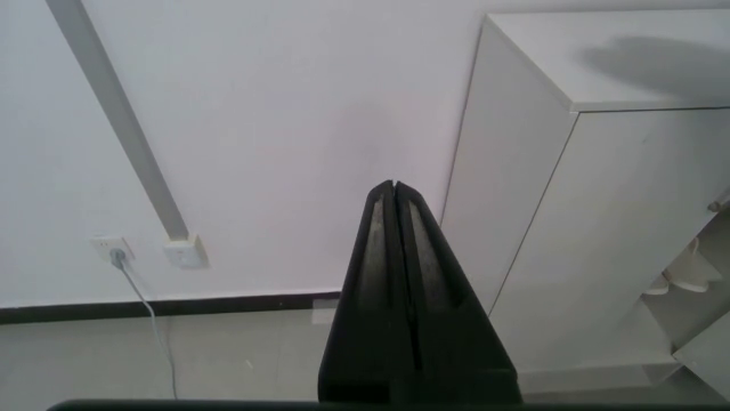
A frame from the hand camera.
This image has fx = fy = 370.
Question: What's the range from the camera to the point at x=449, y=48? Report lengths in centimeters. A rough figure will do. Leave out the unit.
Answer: 55

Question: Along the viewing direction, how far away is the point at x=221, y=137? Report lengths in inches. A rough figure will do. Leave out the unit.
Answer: 24

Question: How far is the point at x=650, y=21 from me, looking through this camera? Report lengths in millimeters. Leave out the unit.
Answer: 467

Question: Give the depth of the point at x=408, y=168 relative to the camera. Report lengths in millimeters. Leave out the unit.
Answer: 683

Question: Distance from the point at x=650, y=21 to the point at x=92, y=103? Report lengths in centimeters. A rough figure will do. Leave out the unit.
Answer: 79

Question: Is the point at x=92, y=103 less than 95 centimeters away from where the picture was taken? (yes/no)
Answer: yes

